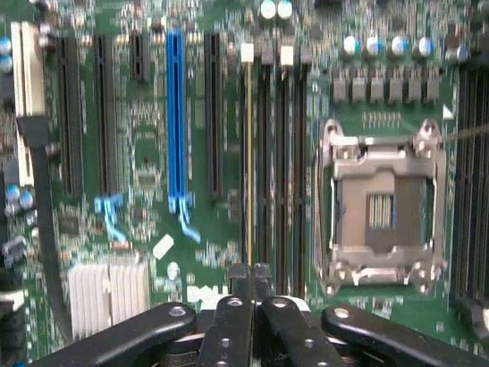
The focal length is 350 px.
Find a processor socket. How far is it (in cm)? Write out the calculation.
Location: (381, 236)
Opposite edges: (380, 138), (380, 283)
Size in pixels = 283 − 138 = 145 px
Real size ≈ 8.5 cm
Depth = focal length × real size / size in pixels = 350 × 8.5 / 145 = 20.5 cm
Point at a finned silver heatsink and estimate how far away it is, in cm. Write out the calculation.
Location: (109, 293)
Opposite edges: (70, 301), (149, 298)
Size in pixels = √((149 − 70)² + (301 − 298)²) = 79 px
Real size ≈ 4.5 cm
Depth = focal length × real size / size in pixels = 350 × 4.5 / 79 = 19.9 cm
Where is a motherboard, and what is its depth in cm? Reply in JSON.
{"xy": [254, 107], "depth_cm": 20.0}
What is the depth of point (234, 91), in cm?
20.1
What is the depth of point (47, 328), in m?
0.214
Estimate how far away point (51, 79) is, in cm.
20.1
